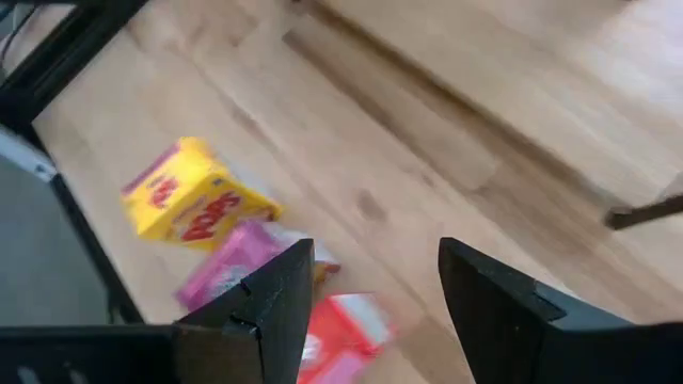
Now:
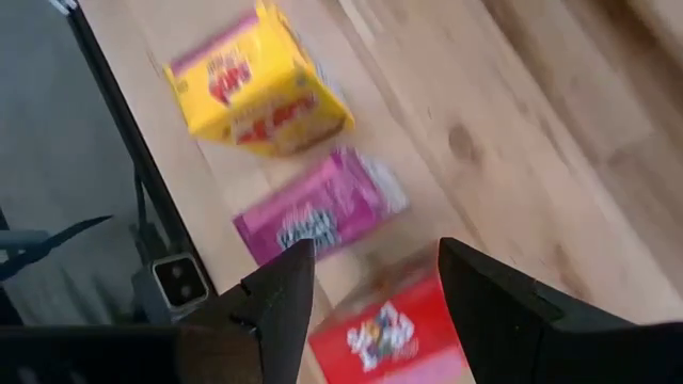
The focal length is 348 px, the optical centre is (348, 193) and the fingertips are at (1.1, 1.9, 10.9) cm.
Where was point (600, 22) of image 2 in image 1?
[440, 102]
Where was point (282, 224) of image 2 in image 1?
[209, 286]
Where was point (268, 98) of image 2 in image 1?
[194, 199]
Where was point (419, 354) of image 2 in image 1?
[327, 361]
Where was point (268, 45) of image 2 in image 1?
[189, 162]
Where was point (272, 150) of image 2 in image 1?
[215, 243]
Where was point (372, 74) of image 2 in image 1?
[290, 172]
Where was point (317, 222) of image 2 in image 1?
[234, 277]
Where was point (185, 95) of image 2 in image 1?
[133, 209]
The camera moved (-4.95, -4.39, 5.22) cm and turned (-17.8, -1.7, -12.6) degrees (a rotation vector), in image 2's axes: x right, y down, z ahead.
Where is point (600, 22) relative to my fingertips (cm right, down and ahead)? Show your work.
Same point in image 1: (440, 102)
Lens distortion: small
With the camera's turn undone = (440, 102) rotated by (17.8, 1.7, 12.6) degrees = (498, 0)
Shift in x = 498 - 600 = -102 px
Pixels from centre = 498 - 348 = 150 px
Depth = (focal length * move right - pixels from centre * move ahead) / shift = (348 * (-4.95) - 150 * 5.22) / (-102) = (-1722.6 - 783) / (-102) = -2505.6 / (-102) = 24.6 cm
Right of the camera ≈ 18.1 cm
Down from the camera ≈ -12.2 cm
Offset = (right, down, depth) - fingertips = (18.1, -12.2, 24.6) - (1.1, 1.9, 10.9) = (17.0, -14.1, 13.7) cm
Between the fingers? no
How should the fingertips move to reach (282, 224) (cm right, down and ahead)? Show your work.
Same point in image 1: (209, 286)
Lens distortion: small
With the camera's turn undone = (209, 286) rotated by (17.8, 1.7, 12.6) degrees = (219, 146)
Shift in y = 146 - 224 = -78 px
Pixels from centre = 146 - 193 = -47 px
Depth = (focal length * move down - pixels from centre * move ahead) / shift = (348 * (-4.39) - (-47) * 5.22) / (-78) = (-1527.72 - (-245.34)) / (-78) = -1282.38 / (-78) = 16.4 cm
Right of the camera = (x - centre x) * depth / focal length = (282 - 348) * 16.4 / 348 = -3.1 cm
Down from the camera = (y - centre y) * depth / focal length = (224 - 193) * 16.4 / 348 = 1.5 cm
Offset = (right, down, depth) - fingertips = (-3.1, 1.5, 16.4) - (1.1, 1.9, 10.9) = (-4.2, -0.4, 5.5) cm
Between the fingers? no
